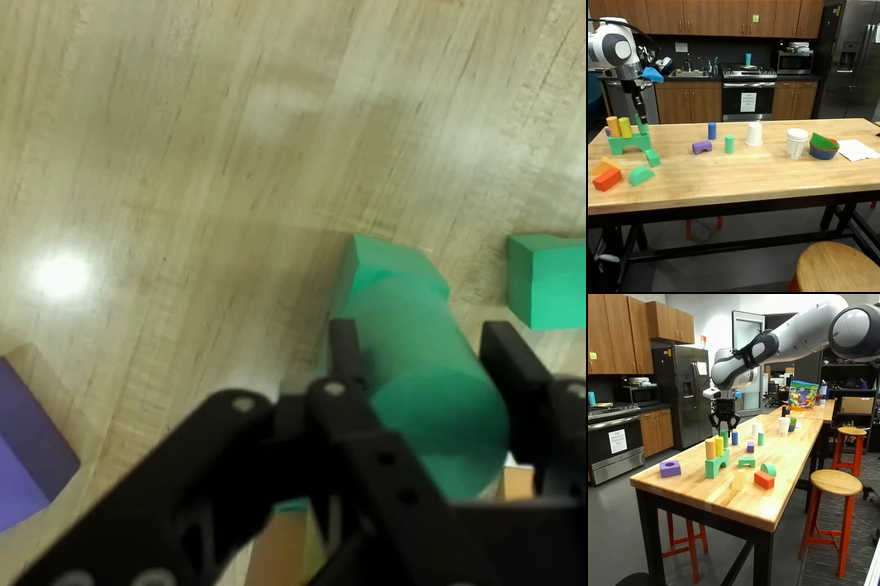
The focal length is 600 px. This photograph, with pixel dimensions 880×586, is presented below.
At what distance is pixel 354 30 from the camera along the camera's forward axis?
0.28m

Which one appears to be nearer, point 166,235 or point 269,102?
point 269,102

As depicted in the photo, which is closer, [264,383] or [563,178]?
[563,178]

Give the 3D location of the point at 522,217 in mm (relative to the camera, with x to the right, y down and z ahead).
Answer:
(112, -37, 288)

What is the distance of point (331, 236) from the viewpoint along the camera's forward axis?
0.30m

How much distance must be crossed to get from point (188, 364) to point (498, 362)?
20.3 centimetres

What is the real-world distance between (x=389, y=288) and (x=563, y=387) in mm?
76

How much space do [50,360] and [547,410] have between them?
0.28 metres

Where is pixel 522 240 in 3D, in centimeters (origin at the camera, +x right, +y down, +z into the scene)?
(10.8, -2.5, 27.7)

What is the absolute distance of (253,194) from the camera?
298 millimetres

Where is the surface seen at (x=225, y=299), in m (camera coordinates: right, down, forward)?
(-0.035, 0.003, 0.312)

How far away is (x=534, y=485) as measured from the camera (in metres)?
0.13

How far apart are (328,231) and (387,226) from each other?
0.03m

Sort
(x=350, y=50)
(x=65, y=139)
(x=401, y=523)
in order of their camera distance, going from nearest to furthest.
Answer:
(x=401, y=523)
(x=350, y=50)
(x=65, y=139)

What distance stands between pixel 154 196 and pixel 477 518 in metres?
0.25

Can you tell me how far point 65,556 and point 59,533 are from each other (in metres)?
0.31

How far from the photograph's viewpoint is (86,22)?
0.938 ft

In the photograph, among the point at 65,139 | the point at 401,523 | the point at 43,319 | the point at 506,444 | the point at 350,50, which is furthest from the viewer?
the point at 43,319

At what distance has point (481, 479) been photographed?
0.464 feet

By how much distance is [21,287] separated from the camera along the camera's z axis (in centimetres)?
32.1

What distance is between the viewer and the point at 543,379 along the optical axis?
0.429 feet

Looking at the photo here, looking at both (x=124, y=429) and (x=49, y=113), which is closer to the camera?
(x=49, y=113)

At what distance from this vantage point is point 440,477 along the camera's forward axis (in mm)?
142
